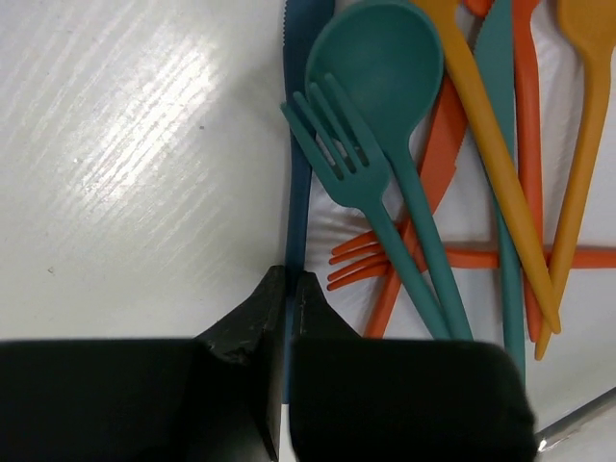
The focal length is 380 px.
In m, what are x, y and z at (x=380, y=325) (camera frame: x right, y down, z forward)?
(0.032, 0.040, 0.164)

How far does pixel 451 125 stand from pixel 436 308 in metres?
0.076

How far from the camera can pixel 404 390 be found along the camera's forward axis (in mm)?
31

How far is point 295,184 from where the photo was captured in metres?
0.130

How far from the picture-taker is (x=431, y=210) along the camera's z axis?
142mm

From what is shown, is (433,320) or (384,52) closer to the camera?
(384,52)

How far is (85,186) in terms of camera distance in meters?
0.127

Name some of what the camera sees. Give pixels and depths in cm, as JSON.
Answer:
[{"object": "dark blue knife", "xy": [297, 192], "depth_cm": 13.1}]

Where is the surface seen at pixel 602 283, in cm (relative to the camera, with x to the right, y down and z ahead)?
(13.9, 2.3, 17.7)

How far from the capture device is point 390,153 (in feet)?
0.410

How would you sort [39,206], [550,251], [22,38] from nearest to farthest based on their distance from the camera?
[22,38] → [39,206] → [550,251]

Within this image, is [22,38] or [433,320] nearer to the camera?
[22,38]

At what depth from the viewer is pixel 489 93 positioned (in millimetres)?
120

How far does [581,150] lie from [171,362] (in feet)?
0.504

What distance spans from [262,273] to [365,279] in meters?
0.043

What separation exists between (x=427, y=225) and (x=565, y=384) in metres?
0.149

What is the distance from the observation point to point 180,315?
6.14 inches

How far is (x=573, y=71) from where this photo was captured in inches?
5.06
